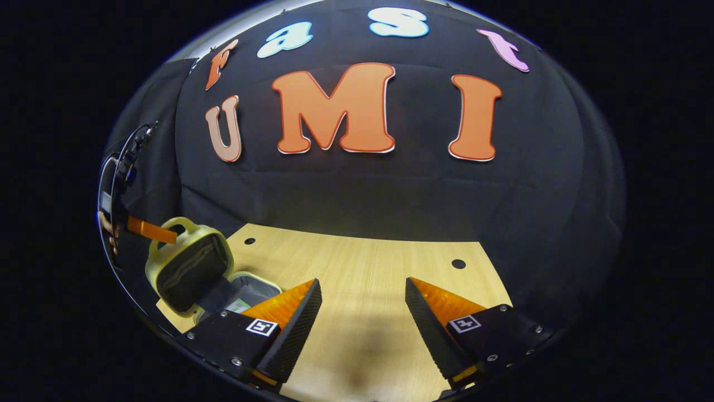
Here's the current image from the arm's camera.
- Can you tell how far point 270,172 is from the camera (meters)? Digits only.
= 0.588
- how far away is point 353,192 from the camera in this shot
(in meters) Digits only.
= 0.581
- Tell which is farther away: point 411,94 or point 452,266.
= point 452,266
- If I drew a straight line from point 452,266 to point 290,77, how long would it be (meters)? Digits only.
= 0.859
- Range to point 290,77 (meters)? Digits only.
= 0.368
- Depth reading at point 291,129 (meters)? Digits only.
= 0.473
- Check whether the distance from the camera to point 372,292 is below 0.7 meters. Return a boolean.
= true
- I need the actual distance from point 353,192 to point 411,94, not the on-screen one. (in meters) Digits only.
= 0.384
